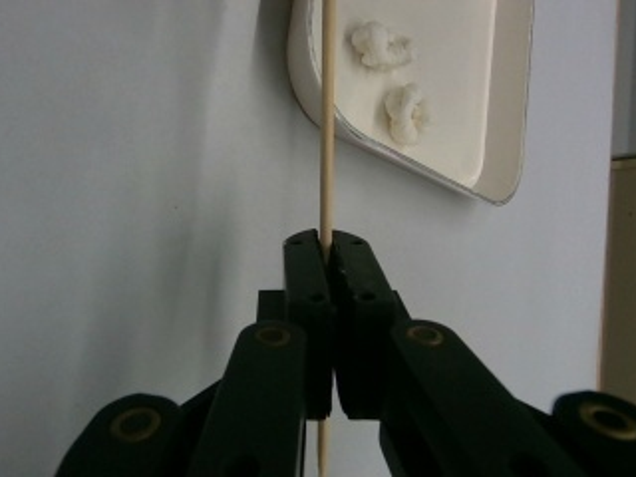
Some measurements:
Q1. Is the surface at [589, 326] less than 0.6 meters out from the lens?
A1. yes

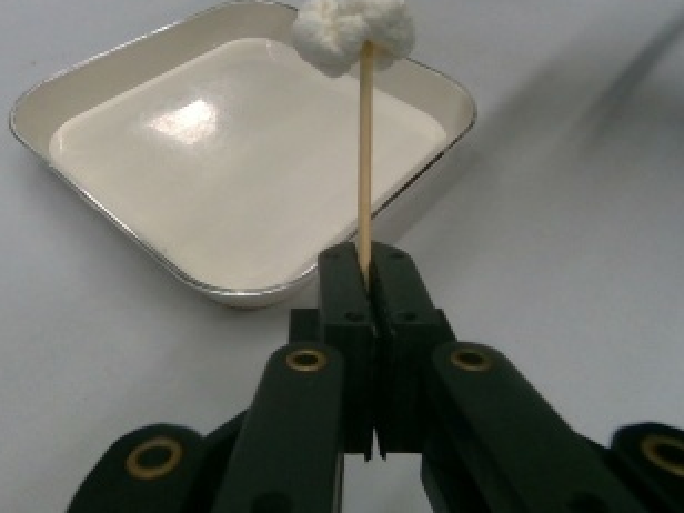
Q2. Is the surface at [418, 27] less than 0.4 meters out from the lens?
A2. yes

